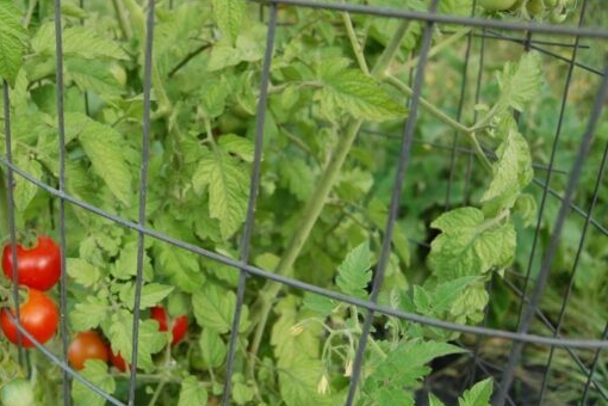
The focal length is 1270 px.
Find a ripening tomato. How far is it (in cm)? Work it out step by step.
Location: (35, 264)
Endpoints: (2, 260), (61, 265)
Apparent size = sqrt((61 - 2)**2 + (265 - 260)**2) = 59 px
True size ~ 3.5 cm
Depth = focal length * true size / apparent size = 1270 * 3.5 / 59 = 75.3 cm
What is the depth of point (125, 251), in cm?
73.4
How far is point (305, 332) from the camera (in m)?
0.832
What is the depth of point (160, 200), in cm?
78.0
